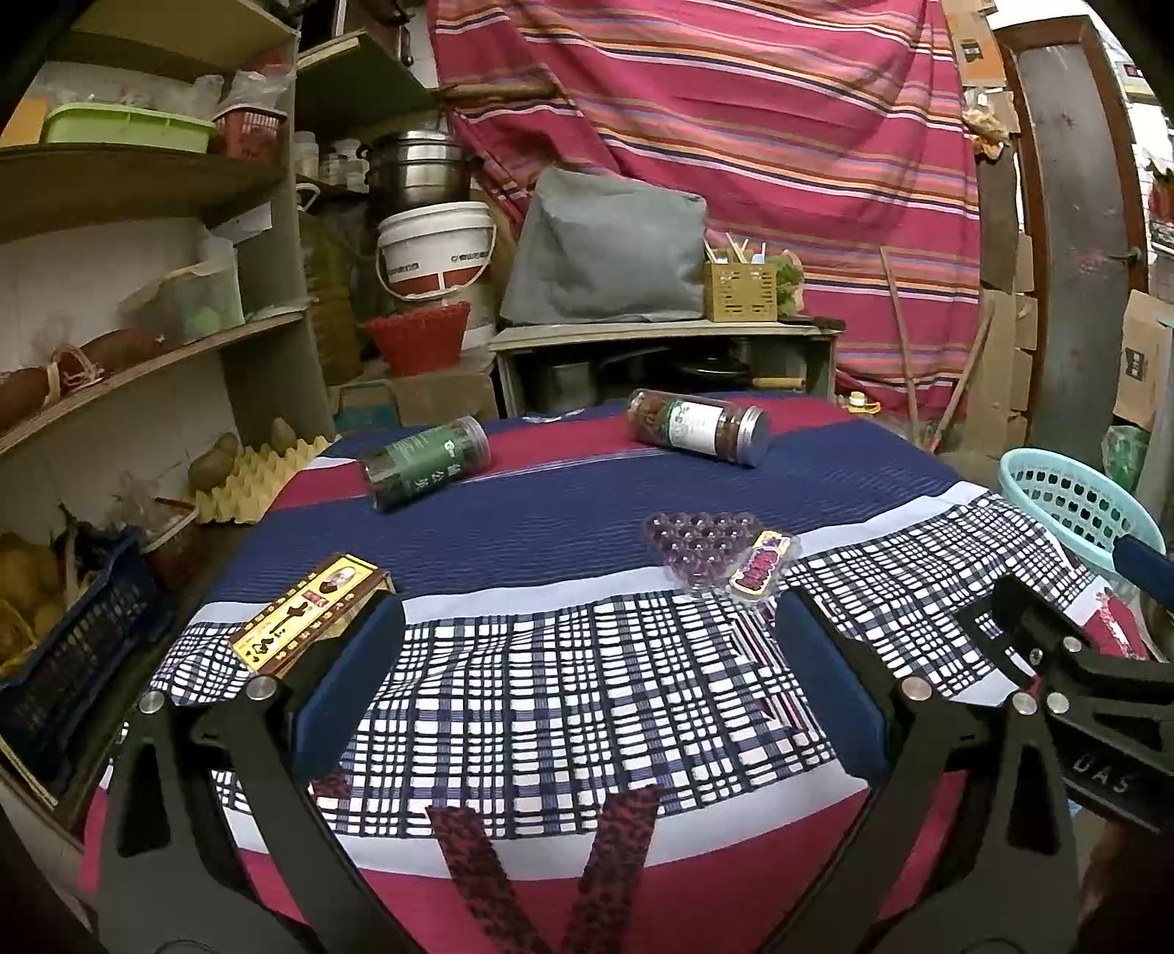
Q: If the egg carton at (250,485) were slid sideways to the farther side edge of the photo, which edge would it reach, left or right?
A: Right
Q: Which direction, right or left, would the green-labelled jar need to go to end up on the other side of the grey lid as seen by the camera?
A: Right
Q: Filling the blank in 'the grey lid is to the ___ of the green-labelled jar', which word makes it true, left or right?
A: Right
